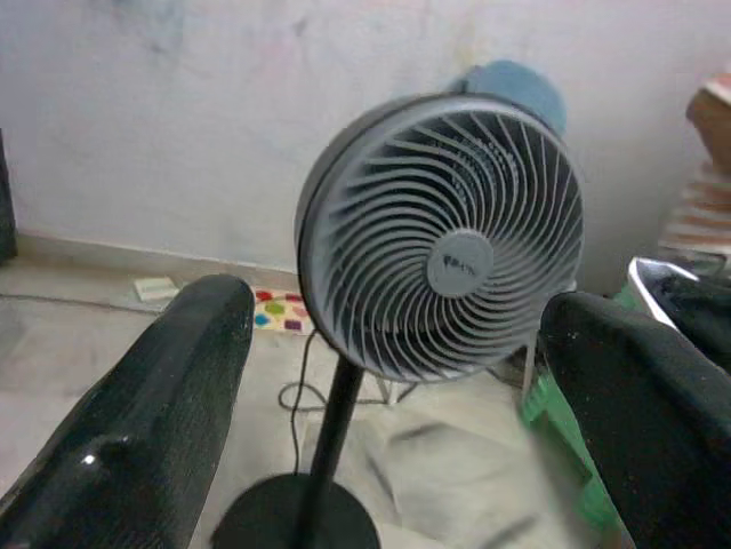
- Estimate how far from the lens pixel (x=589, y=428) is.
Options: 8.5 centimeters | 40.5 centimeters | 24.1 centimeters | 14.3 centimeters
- 8.5 centimeters
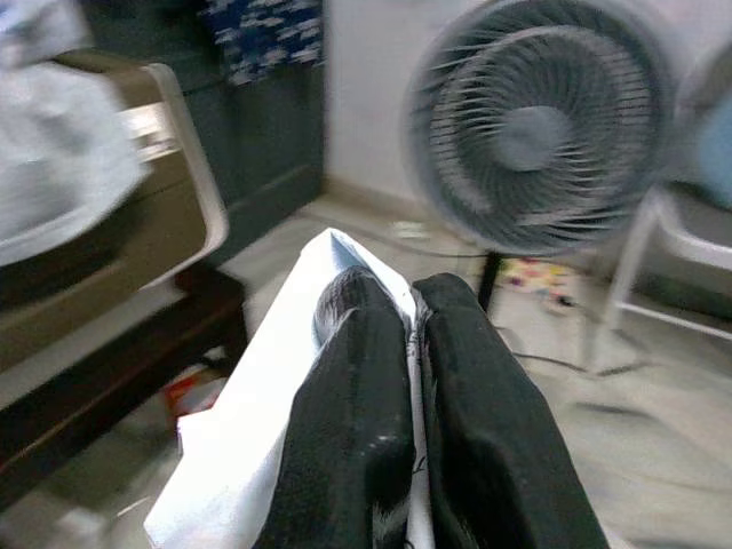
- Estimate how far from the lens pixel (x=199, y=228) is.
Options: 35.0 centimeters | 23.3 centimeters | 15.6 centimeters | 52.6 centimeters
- 52.6 centimeters
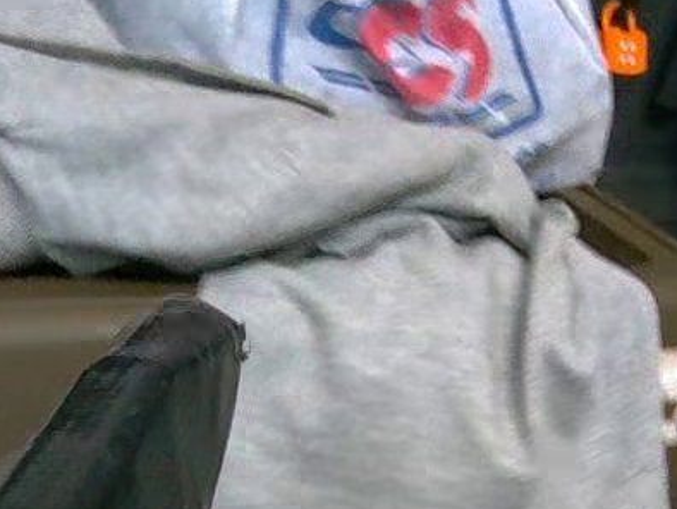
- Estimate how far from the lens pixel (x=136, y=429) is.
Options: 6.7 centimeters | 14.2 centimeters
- 6.7 centimeters
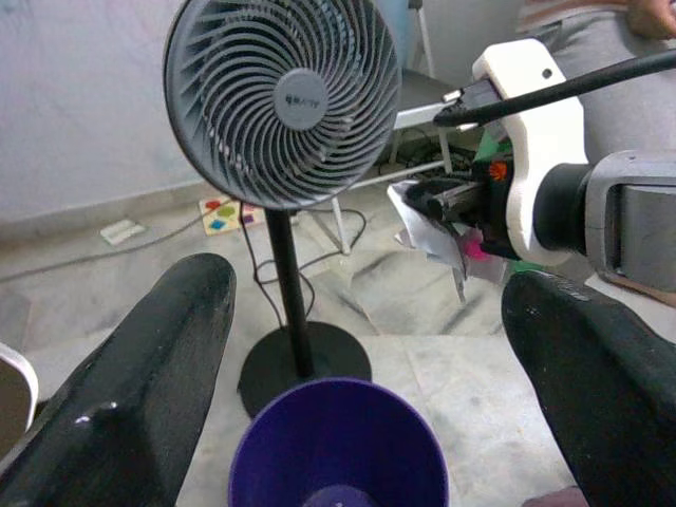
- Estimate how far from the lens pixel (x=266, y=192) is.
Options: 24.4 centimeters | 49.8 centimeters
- 49.8 centimeters
